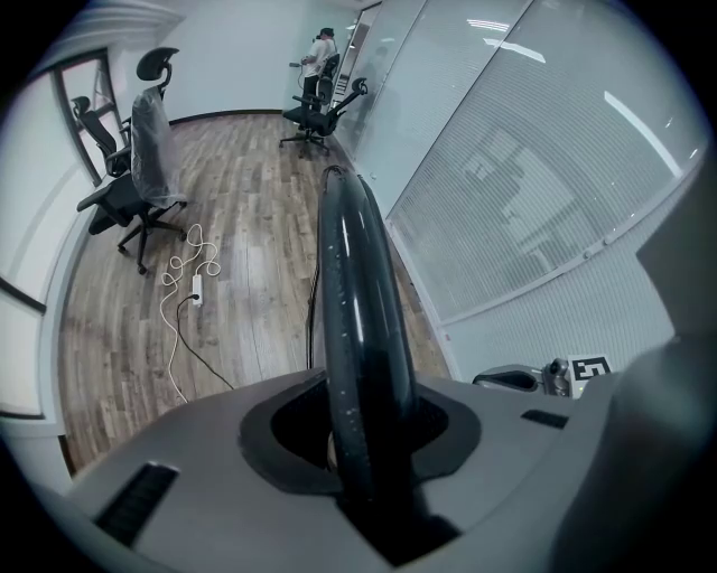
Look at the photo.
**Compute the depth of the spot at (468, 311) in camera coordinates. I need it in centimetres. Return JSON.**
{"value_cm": 101.1}

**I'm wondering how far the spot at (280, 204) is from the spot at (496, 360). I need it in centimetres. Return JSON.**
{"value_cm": 203.6}

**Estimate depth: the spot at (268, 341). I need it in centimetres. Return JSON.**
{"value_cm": 89.8}

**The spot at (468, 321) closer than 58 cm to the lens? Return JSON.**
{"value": false}

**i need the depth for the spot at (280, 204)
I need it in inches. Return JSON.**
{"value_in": 52.8}

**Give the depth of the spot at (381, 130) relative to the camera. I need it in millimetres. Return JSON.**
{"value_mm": 1373}

